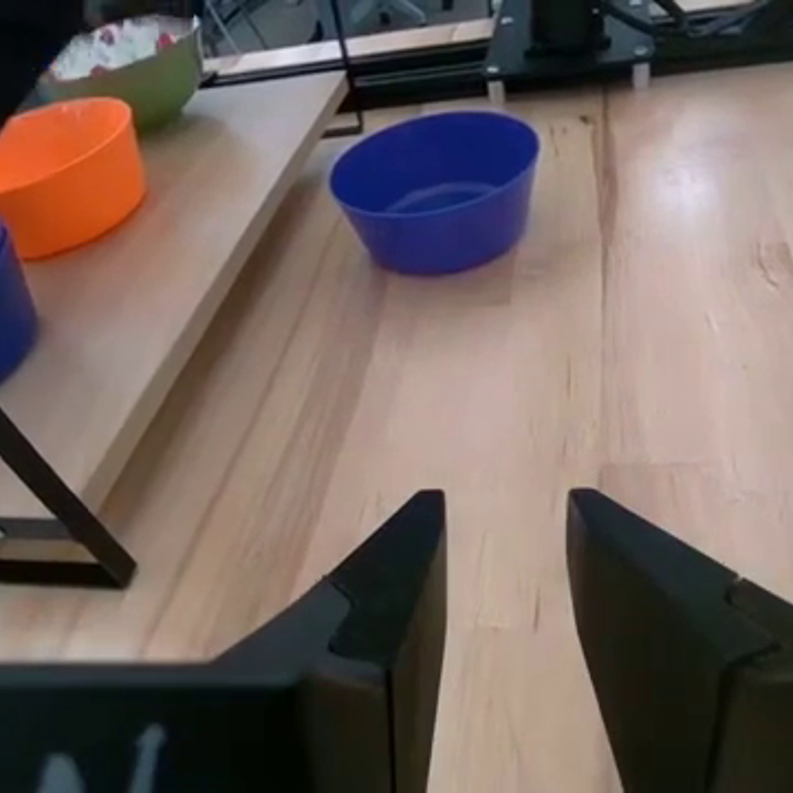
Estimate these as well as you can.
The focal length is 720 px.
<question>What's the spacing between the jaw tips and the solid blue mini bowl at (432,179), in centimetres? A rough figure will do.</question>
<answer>My estimate: 38 cm.</answer>
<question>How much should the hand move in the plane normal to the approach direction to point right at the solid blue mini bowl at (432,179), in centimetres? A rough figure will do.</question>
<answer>Go 2 cm left and 4 cm up.</answer>
